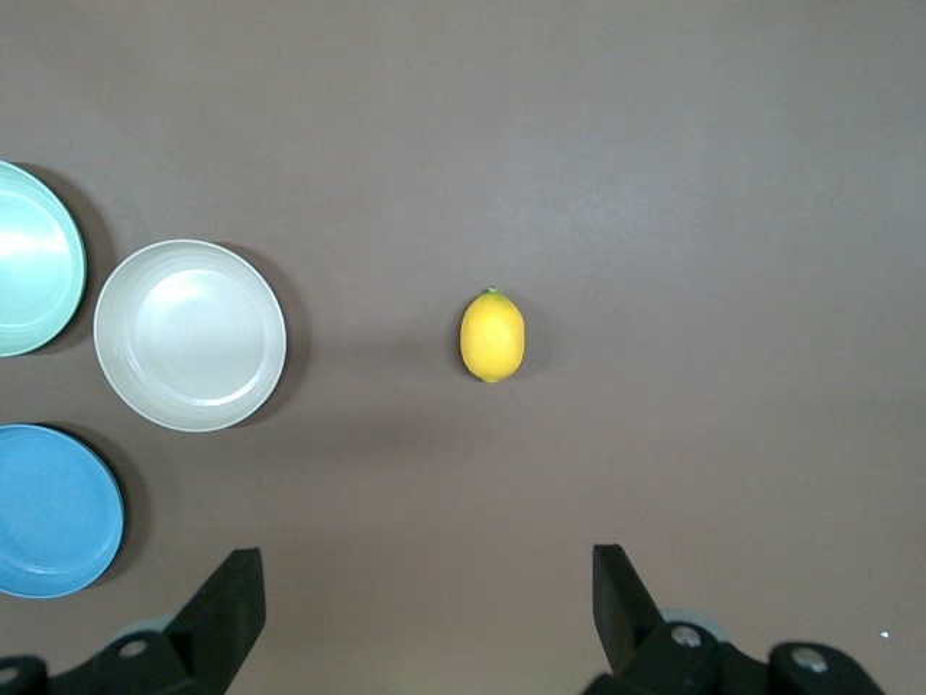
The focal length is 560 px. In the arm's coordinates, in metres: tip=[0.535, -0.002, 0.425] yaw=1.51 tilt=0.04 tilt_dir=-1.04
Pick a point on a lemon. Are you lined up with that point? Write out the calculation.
Lemon: at (494, 322)
Spot straight below the gripper: (466, 355)
Gap right in the picture: about 0.027 m
Gap up in the picture: about 0.034 m
Picture right, in the arm's axes = (cos(yaw), sin(yaw)) = (cos(1.51), sin(1.51)) = (0.061, 0.998)
Picture up, in the arm's axes = (-sin(yaw), cos(yaw)) = (-0.998, 0.061)
Move = gap right * picture right + gap up * picture up = 0.027 * (0.061, 0.998) + 0.034 * (-0.998, 0.061) = (-0.032, 0.029) m
Target = tip + move = (0.535, -0.002) + (-0.032, 0.029) = (0.503, 0.027) m
Length of the move = sqrt((-0.032)^2 + 0.029^2) = 0.043 m
Lined up (within 0.02 m)? 0.043 >= 0.02, so no
